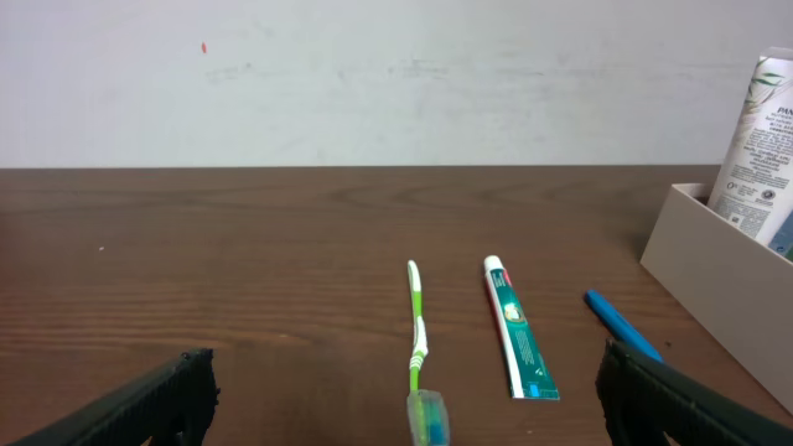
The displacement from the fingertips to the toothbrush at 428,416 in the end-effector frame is 1.9 cm to the right, 14.8 cm down and 10.2 cm forward.
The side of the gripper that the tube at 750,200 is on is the right.
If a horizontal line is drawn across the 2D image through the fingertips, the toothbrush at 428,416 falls below it.
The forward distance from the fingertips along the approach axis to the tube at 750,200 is 22.8 cm.
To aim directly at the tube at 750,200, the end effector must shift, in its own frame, down.
